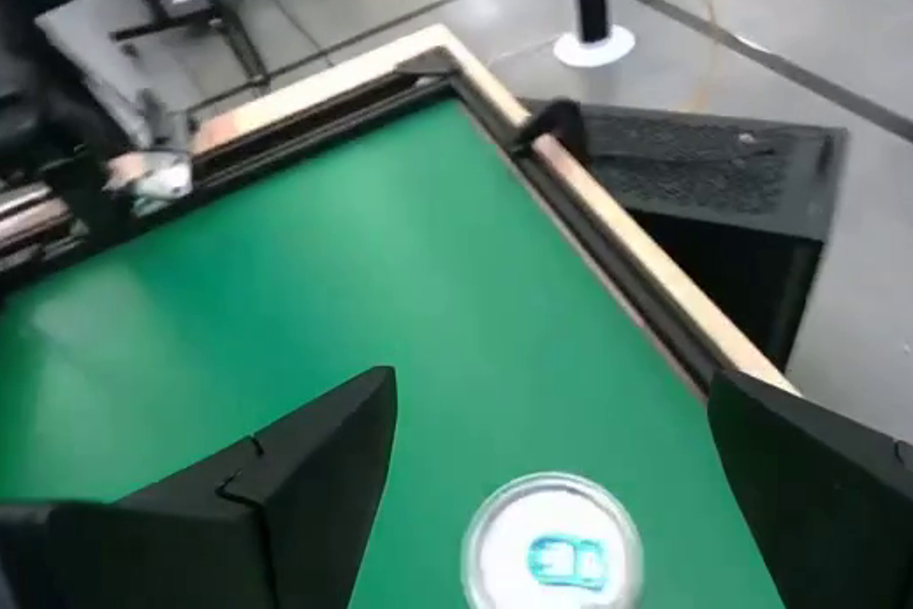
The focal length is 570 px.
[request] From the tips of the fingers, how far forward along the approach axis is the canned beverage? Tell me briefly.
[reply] The canned beverage: 4.2 cm.
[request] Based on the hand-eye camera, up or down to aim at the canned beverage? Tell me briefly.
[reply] Looks like down.
